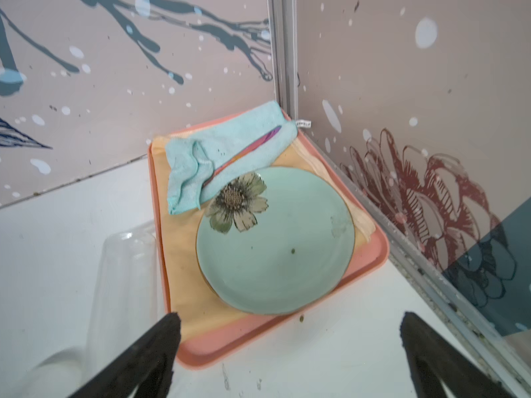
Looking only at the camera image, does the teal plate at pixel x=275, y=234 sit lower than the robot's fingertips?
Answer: No.
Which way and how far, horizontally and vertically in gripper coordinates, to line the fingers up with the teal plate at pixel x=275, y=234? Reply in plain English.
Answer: Aligning the claw with the teal plate at pixel x=275, y=234 in the end effector's frame takes 0.019 metres to the left and 0.085 metres down.
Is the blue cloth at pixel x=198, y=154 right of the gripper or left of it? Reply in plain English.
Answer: The lateral correction needed for the blue cloth is to the left.
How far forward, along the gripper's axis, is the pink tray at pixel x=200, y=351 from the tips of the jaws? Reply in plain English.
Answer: Along the tool axis, the pink tray sits beyond the tool tip by 0.073 metres.
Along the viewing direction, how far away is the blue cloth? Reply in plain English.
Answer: From the lens, the blue cloth is about 0.377 metres away.
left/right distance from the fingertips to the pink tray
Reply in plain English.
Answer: Seen from the wrist camera, the pink tray is offset from the fingertips by 0.090 metres to the left.
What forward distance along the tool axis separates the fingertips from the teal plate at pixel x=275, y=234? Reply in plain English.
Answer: The approach depth from the fingertips to the teal plate is about 0.180 metres.
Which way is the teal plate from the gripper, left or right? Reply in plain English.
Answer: For alignment with the teal plate, the direction of travel is left.
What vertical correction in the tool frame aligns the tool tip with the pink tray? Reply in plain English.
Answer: Looking through the wrist camera, the vertical separation between the gripper's forward line and the pink tray is 0.143 metres down.
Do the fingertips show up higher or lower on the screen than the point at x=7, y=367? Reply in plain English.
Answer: In the image, the fingertips appear higher than the point at x=7, y=367.
